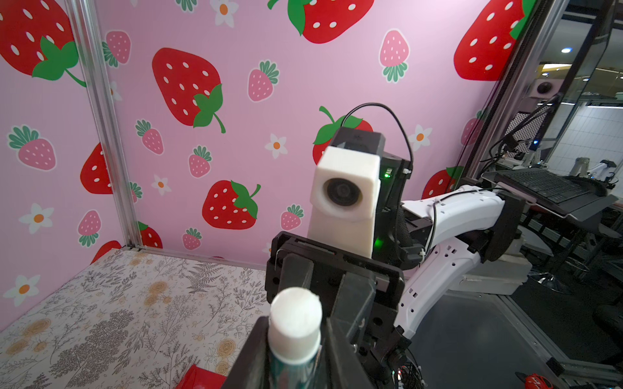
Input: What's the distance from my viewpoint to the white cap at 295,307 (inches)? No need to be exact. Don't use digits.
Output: three inches
